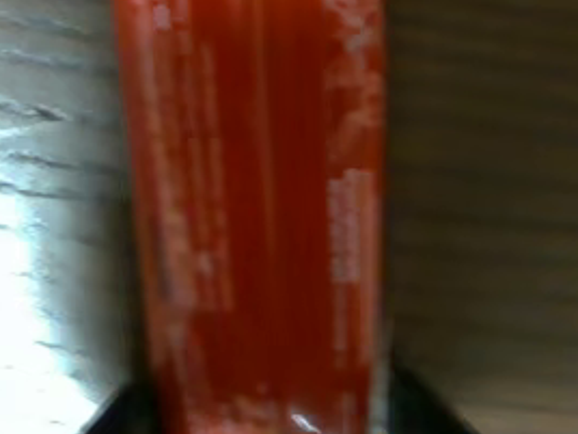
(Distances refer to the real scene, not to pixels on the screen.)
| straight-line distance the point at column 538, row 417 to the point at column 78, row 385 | 6.3 cm |
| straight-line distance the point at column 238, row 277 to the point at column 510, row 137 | 3.7 cm |
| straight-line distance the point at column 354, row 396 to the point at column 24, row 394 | 4.4 cm |
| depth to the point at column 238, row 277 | 8.2 cm |
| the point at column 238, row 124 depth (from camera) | 7.6 cm |
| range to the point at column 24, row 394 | 9.3 cm |
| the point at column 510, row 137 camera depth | 8.6 cm |
